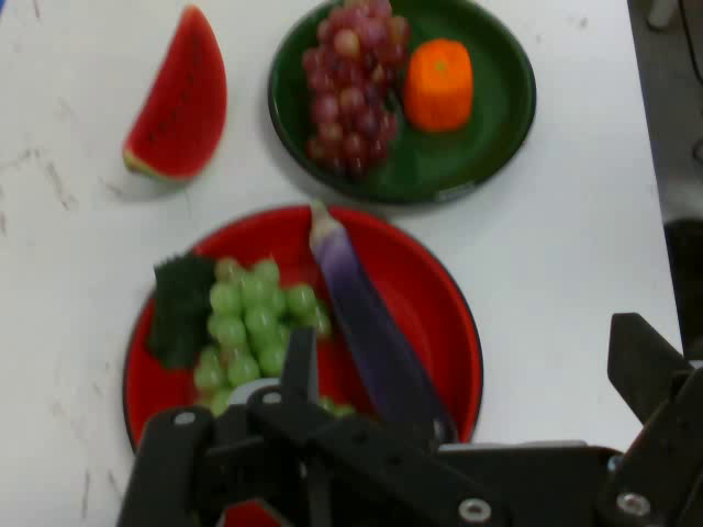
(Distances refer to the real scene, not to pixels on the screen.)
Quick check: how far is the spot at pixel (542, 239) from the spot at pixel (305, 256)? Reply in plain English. Somewhere around 18.6 centimetres.
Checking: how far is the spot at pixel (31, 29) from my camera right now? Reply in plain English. Looks like 61.2 centimetres.
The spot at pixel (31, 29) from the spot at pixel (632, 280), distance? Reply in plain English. The distance is about 56.4 centimetres.
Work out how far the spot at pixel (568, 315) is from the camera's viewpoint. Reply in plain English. It's about 49.8 centimetres away.
